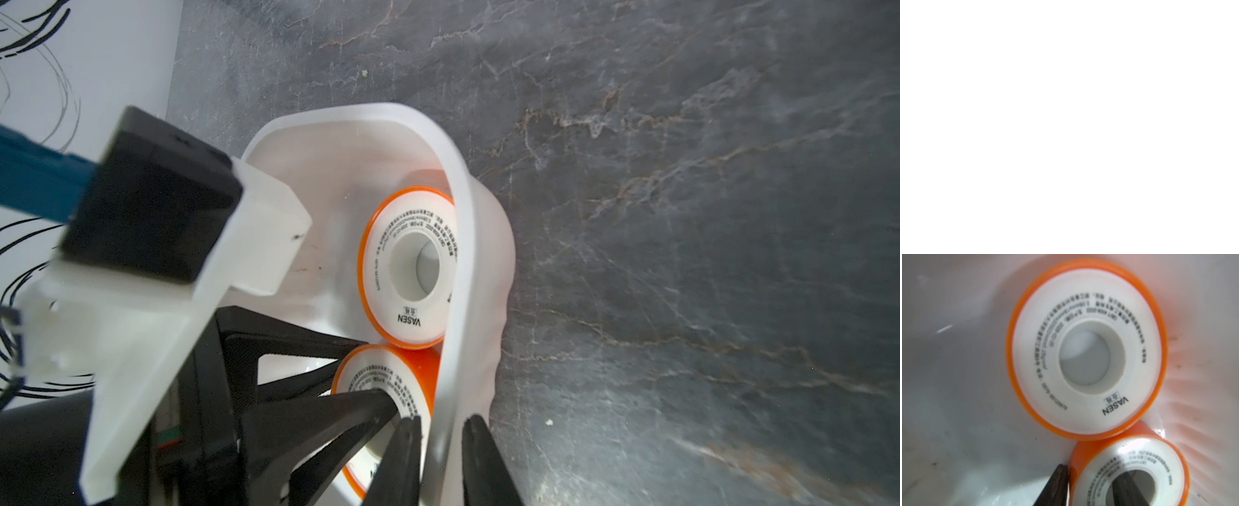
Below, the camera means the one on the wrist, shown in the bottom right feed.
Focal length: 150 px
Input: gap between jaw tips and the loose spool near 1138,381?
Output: 63 mm
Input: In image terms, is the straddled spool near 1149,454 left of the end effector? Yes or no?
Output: no
